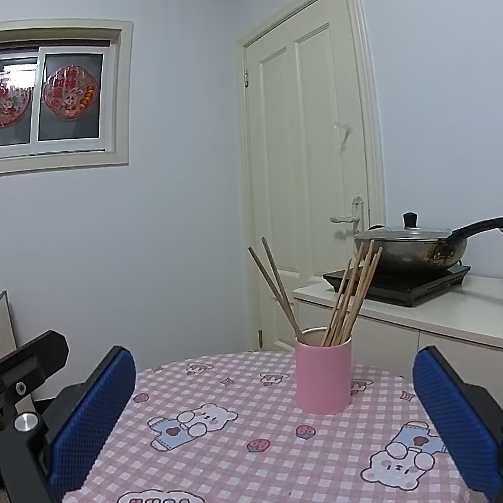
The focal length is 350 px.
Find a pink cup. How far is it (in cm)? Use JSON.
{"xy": [320, 369], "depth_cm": 44.9}
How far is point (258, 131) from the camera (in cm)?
186.4
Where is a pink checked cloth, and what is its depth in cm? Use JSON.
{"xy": [220, 499], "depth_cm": 29.3}
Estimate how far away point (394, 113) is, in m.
1.15
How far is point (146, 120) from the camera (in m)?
1.70
